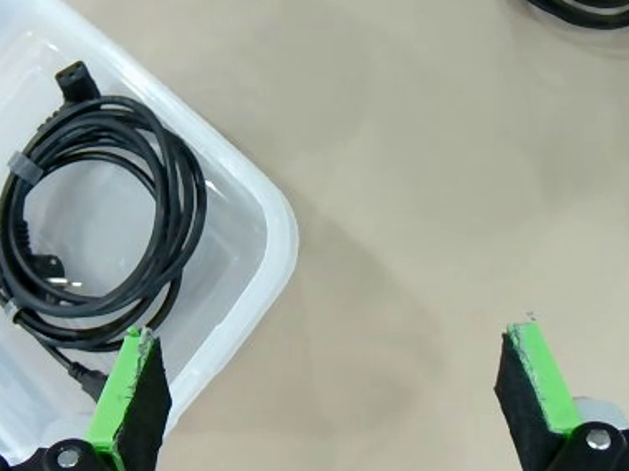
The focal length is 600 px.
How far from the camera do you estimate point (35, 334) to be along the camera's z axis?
14.50 inches

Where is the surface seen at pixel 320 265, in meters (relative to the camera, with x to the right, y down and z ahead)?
(0.004, 0.019, 0.379)

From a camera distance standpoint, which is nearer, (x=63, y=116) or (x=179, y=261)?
(x=179, y=261)

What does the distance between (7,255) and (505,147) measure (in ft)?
1.080

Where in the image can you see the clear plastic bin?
(268, 210)

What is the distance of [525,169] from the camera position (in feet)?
1.186

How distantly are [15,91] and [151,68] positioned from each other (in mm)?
119

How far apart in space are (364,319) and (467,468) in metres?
0.115

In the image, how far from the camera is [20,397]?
0.329m

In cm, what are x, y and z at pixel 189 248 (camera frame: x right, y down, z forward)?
(-7.3, 0.8, 34.7)

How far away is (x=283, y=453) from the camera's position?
369 mm

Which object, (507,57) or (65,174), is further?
(65,174)

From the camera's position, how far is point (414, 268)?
0.367 m

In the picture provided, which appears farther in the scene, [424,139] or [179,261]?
[424,139]

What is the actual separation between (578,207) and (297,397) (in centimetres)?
21.4

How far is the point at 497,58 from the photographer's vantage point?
1.223 feet

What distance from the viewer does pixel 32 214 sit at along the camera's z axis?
0.408 meters

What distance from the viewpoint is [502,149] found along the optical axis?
365 millimetres
